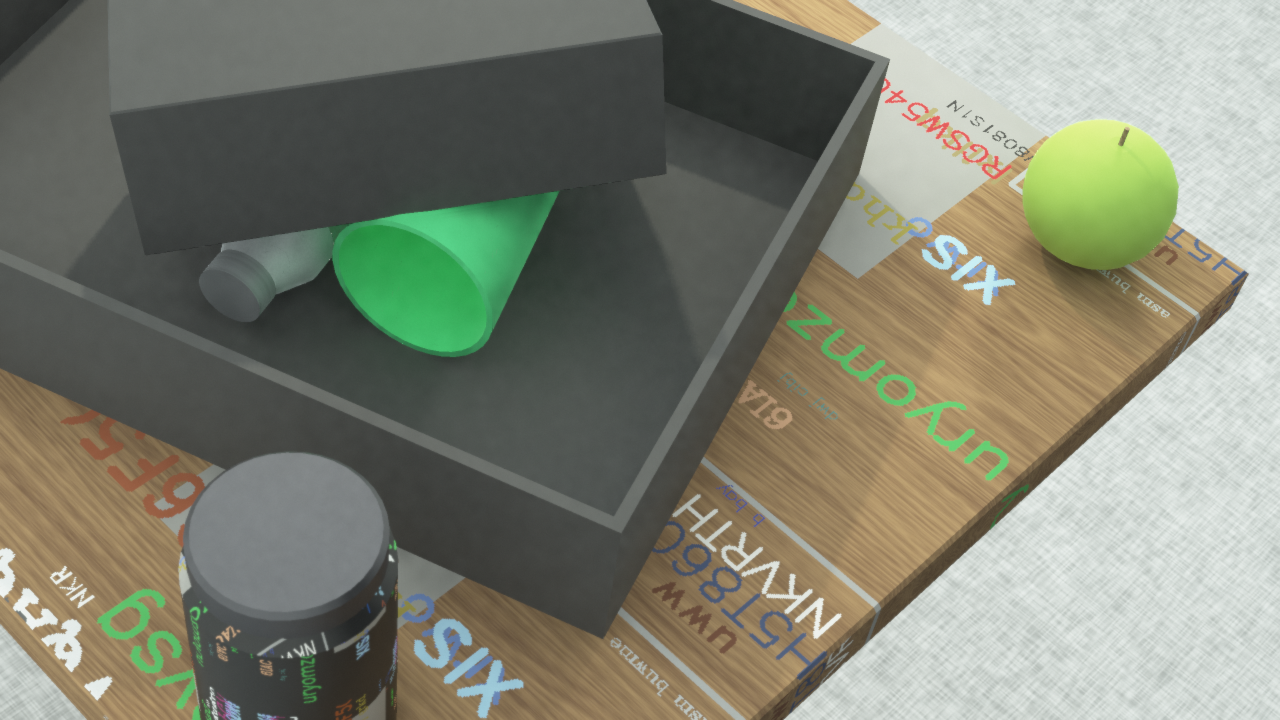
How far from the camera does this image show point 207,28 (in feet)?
2.514

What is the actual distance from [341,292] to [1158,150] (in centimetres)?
38.1

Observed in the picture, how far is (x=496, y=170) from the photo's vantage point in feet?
2.543

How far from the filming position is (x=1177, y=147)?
215.6 centimetres

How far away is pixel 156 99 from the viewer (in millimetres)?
726

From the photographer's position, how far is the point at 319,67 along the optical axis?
740mm

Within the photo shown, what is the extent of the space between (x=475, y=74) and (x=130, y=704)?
27.5cm

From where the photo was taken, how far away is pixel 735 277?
0.877 meters

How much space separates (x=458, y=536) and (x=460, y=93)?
17.5 centimetres

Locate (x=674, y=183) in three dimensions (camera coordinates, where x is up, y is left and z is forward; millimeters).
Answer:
(85, -17, 912)

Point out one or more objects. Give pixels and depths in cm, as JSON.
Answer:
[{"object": "box", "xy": [372, 108], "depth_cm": 74.4}, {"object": "jar", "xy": [291, 593], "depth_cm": 59.9}]

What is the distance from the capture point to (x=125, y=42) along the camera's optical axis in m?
0.760

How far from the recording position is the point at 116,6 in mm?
783

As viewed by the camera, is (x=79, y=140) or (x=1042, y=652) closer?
(x=79, y=140)

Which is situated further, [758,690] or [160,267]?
[160,267]

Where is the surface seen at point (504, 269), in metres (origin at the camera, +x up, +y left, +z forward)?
(0.038, 0.057, 0.797)

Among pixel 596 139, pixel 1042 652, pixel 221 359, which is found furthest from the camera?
pixel 1042 652

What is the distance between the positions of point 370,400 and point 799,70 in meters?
0.261
